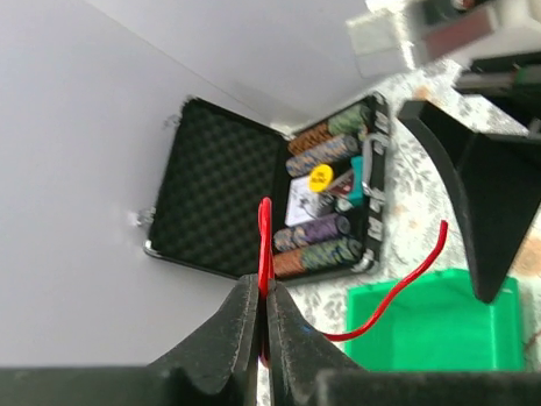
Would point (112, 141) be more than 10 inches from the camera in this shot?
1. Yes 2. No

1. Yes

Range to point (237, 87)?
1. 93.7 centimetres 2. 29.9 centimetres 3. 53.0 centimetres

1. 93.7 centimetres

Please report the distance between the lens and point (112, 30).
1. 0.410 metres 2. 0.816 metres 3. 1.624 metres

2. 0.816 metres

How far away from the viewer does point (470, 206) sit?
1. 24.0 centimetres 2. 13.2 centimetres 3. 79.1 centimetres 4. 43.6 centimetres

1. 24.0 centimetres

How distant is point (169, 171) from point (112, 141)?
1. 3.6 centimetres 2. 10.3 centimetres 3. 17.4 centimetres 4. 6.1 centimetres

2. 10.3 centimetres

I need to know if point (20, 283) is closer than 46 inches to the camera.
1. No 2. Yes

2. Yes

